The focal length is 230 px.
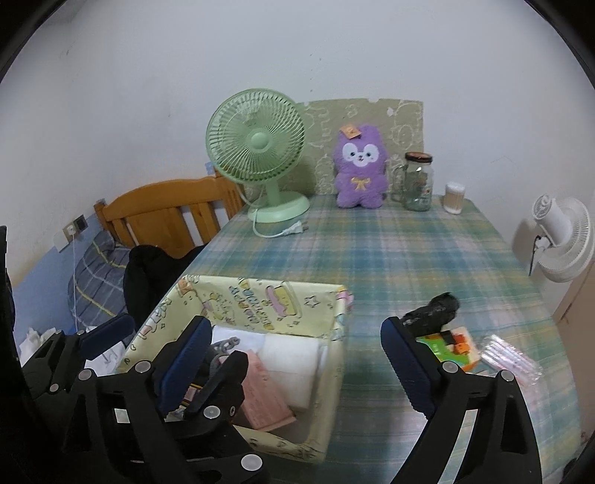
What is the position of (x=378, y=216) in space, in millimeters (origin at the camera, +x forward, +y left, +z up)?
(512, -195, 94)

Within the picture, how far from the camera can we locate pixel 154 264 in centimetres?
74.2

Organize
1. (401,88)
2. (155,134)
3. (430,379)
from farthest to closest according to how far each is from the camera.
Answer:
(155,134) > (401,88) > (430,379)

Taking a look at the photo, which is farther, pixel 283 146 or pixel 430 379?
pixel 283 146

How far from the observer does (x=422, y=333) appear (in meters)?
0.23

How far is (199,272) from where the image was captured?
0.43 m

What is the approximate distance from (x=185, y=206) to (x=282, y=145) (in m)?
0.52

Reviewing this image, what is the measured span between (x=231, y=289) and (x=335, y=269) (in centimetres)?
19.7

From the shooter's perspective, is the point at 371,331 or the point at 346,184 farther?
the point at 346,184

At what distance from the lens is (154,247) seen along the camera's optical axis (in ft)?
2.52

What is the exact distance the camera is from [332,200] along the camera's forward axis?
2.029 ft

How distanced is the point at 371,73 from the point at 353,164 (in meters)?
0.27

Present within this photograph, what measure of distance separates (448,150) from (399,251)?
0.39m

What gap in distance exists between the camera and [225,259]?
0.46m

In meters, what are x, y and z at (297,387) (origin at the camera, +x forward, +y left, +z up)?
(0.195, -0.002, -0.126)

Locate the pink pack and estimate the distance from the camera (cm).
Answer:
(265,395), 18.3 cm

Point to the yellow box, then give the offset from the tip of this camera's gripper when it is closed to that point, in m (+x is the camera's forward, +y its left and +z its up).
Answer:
(337, 357), offset (0.024, -0.029, -0.037)

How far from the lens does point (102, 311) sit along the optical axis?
0.64 metres

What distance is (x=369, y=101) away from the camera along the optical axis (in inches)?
18.83
